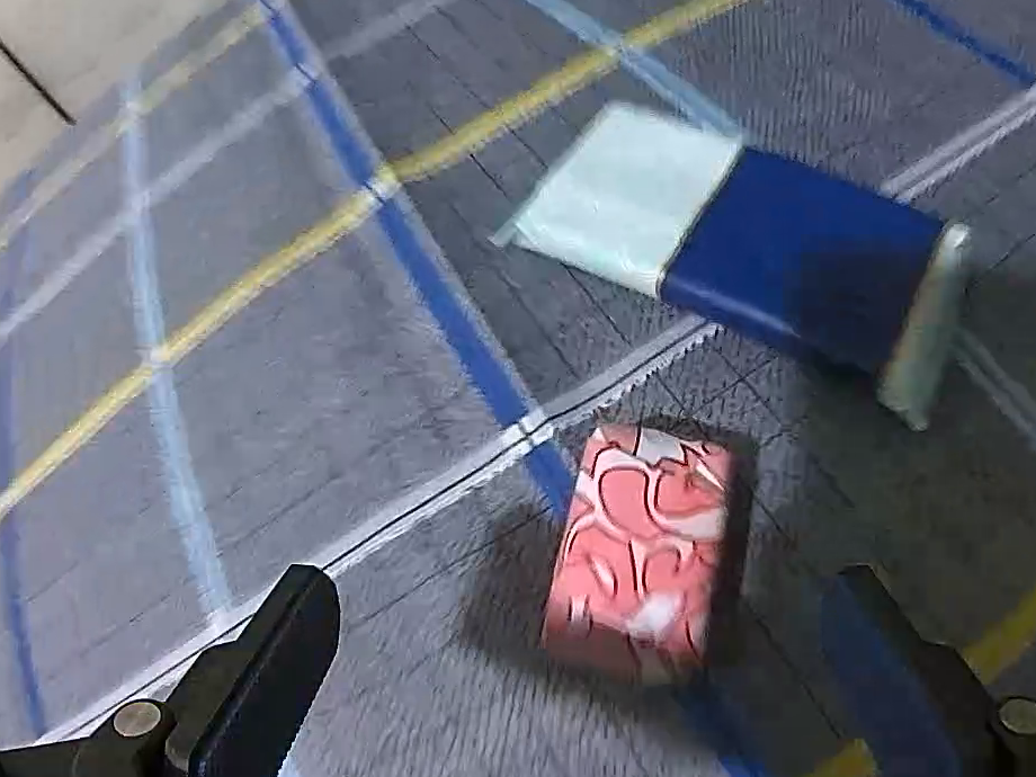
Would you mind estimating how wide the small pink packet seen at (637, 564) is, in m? roughly 0.031 meters
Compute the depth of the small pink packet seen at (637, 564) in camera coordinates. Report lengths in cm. roughly 13.0 centimeters
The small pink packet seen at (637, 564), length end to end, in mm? roughly 50 millimeters
